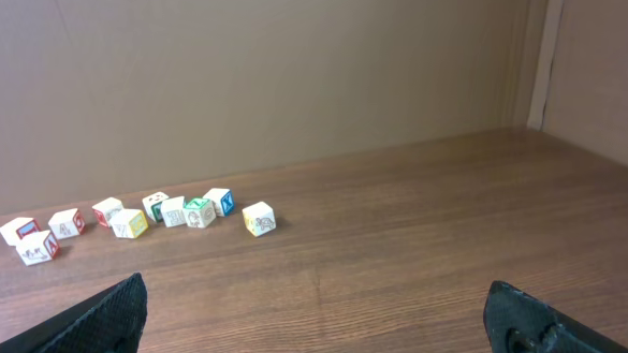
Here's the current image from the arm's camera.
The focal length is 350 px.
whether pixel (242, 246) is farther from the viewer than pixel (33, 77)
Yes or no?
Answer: no
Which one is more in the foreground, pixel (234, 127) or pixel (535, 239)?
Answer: pixel (535, 239)
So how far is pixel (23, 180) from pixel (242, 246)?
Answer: 0.426 metres
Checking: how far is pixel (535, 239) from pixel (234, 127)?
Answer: 0.463 metres
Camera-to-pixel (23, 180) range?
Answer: 0.576 metres
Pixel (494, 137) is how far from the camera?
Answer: 0.646 metres
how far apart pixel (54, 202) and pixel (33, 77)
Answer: 0.213 metres
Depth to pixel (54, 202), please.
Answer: 0.601 metres
